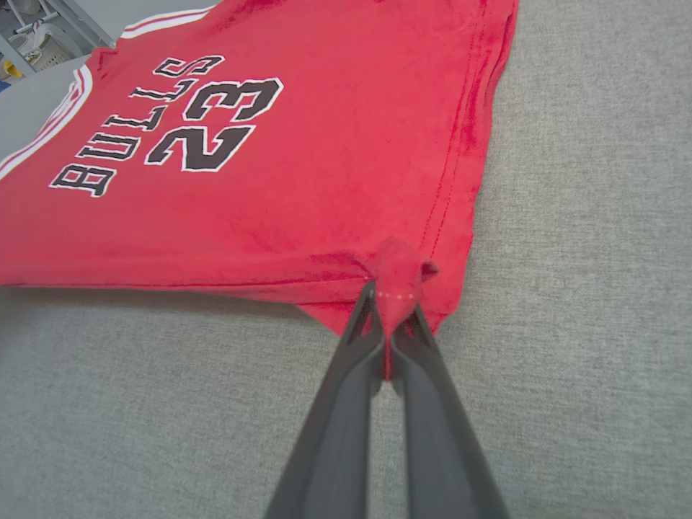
3D dist the spot at pixel (680, 56) to the spot at pixel (518, 421) - 19 cm.
the spot at pixel (680, 56) observed depth - 16 cm.
measured depth of the spot at pixel (518, 421) - 13 cm.
closer to viewer the spot at pixel (171, 125) vs the spot at pixel (549, 173) - The spot at pixel (549, 173).
camera range to the spot at pixel (49, 323) - 24 cm.
